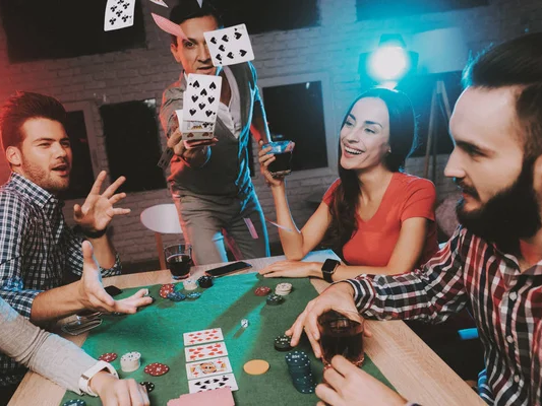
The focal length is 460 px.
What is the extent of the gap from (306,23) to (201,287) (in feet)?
13.1

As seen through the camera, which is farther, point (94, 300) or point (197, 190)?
point (197, 190)

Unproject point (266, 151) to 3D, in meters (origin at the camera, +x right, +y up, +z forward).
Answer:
(-0.02, 0.25, 2.19)

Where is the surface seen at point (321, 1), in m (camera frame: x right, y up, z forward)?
(0.55, 2.18, 4.94)

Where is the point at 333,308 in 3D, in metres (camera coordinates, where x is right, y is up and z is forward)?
(0.18, -0.31, 1.34)

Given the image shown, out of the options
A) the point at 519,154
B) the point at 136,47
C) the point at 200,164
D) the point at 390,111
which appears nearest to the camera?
the point at 519,154

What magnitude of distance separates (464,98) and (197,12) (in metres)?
1.68

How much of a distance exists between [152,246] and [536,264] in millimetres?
4715

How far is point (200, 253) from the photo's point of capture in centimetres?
266

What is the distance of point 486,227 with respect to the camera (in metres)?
1.18

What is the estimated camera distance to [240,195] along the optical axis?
2.89m

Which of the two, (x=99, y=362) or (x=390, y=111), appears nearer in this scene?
(x=99, y=362)

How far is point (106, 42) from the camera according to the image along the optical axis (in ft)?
15.9

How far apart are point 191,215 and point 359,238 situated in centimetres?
108

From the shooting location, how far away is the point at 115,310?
1.40 meters

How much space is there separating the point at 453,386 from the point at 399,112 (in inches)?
53.3

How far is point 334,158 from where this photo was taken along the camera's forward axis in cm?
530

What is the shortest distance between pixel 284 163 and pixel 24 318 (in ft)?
4.36

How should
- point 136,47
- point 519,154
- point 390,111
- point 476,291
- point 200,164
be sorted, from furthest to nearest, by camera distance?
1. point 136,47
2. point 200,164
3. point 390,111
4. point 476,291
5. point 519,154

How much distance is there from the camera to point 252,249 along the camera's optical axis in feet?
9.65

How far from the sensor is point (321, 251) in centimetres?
225

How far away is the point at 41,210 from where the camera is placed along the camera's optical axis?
75.8 inches
